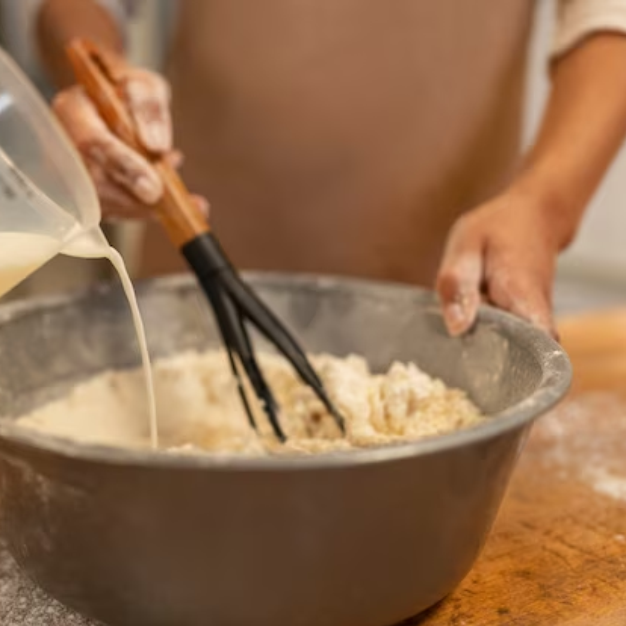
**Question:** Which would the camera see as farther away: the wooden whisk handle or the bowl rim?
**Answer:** The more distant is the wooden whisk handle.

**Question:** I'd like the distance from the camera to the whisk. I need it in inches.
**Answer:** The whisk sits about 32.8 inches away.

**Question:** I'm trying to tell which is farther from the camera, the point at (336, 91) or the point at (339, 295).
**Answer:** The point at (336, 91) is farther.

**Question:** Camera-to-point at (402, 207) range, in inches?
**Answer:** It's about 41.2 inches away.

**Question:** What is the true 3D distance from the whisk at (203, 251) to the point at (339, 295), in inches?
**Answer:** It's about 4.2 inches.

